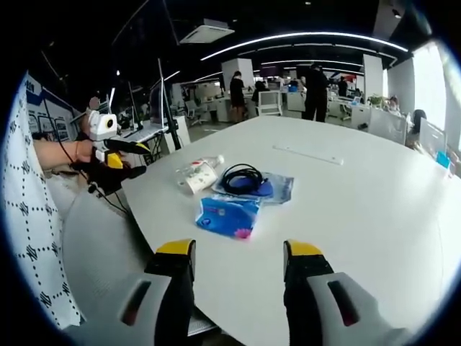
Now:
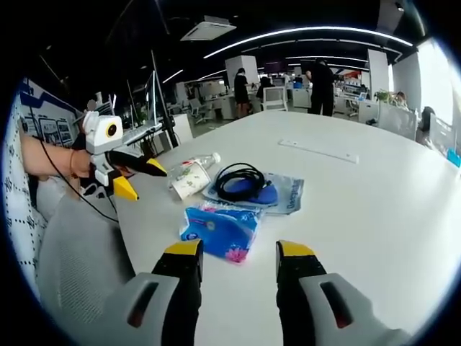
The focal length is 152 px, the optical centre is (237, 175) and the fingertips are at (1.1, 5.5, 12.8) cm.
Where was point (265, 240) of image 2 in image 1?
[265, 222]
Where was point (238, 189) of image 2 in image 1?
[241, 184]
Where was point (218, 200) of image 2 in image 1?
[225, 193]
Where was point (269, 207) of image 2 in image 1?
[266, 198]
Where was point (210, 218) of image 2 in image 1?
[221, 206]
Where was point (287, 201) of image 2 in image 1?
[281, 193]
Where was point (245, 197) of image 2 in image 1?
[247, 191]
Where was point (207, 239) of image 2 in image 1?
[218, 223]
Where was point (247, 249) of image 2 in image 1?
[251, 228]
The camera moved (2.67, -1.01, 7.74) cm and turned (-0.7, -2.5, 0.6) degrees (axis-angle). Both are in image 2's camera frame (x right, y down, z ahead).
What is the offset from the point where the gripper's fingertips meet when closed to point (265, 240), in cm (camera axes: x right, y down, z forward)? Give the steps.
Same point in image 1: (265, 222)
Lens distortion: too large to triangulate
Depth ≈ 23.2 cm
Right of the camera ≈ 4.5 cm
Down from the camera ≈ 10.7 cm
Offset = (right, down, depth) − fingertips = (4.5, 10.7, 23.2) − (1.1, 5.5, 12.8) = (3.4, 5.2, 10.4) cm
Between the fingers? no
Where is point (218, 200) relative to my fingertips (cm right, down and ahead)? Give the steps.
Same point in image 1: (225, 193)
Lens distortion: small
Corrected for the turn = (225, 193) rotated by (0.7, 2.5, -0.6) degrees = (232, 191)
Parallax in x = 232 − 218 = 14 px
Pixels from centre = 232 − 237 = -5 px
Depth = (focal length × move right − pixels from centre × move ahead) / parallax = (152 × 2.67 − (-5) × 7.74) / 14 = (405.84 − (-38.7)) / 14 = 444.54 / 14 = 31.8 cm
Right of the camera = (x − centre x) × depth / focal length = (218 − 237) × 31.8 / 152 = -4.0 cm
Down from the camera = (y − centre y) × depth / focal length = (200 − 175) × 31.8 / 152 = 5.2 cm
Offset = (right, down, depth) − fingertips = (-4.0, 5.2, 31.8) − (1.1, 5.5, 12.8) = (-5.1, -0.3, 19.0) cm
Between the fingers? no
